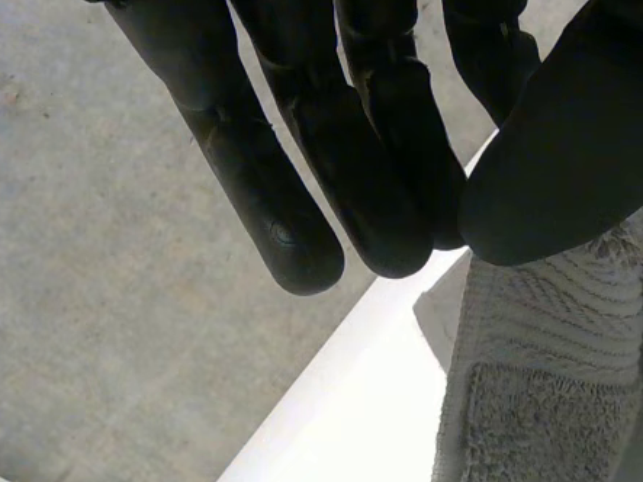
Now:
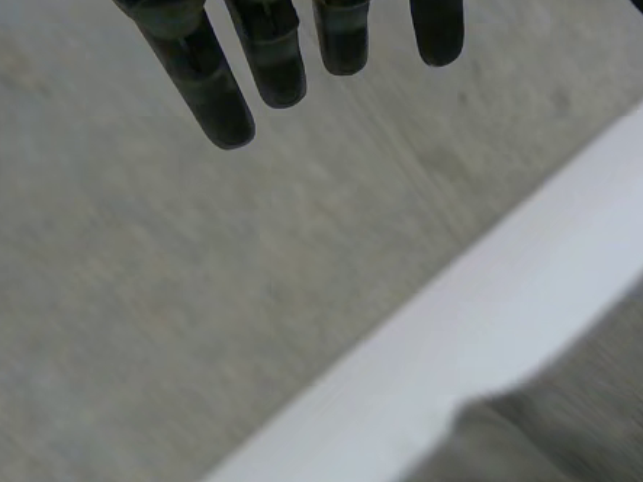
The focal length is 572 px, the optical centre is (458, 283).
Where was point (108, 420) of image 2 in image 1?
[169, 388]
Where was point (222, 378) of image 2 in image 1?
[257, 336]
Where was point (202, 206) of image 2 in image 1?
[205, 189]
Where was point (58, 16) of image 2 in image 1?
[41, 42]
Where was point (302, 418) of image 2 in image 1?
[332, 358]
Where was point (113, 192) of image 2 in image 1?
[126, 191]
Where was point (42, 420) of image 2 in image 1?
[115, 397]
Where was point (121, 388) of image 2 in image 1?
[173, 360]
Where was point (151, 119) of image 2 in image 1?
[143, 119]
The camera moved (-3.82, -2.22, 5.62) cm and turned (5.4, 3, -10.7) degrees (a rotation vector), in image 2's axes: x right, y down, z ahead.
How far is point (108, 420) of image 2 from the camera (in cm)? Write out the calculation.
Same point in image 1: (169, 388)
Lens distortion: small
With the camera's turn undone = (169, 388) rotated by (-5.4, -3, 10.7) degrees = (104, 387)
Shift in y = 387 - 420 = -33 px
Pixels from centre = 387 - 283 = 104 px
Depth = (focal length × move down - pixels from centre × move ahead) / shift = (572 × (-2.22) - 104 × 5.62) / (-33) = (-1269.84 - 584.48) / (-33) = -1854.32 / (-33) = 56.2 cm
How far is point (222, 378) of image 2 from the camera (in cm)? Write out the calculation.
Same point in image 1: (257, 336)
Lens distortion: small
With the camera's turn undone = (257, 336) rotated by (-5.4, -3, 10.7) degrees = (209, 350)
Shift in y = 350 - 378 = -28 px
Pixels from centre = 350 - 283 = 67 px
Depth = (focal length × move down - pixels from centre × move ahead) / shift = (572 × (-2.22) - 67 × 5.62) / (-28) = (-1269.84 - 376.54) / (-28) = -1646.38 / (-28) = 58.8 cm
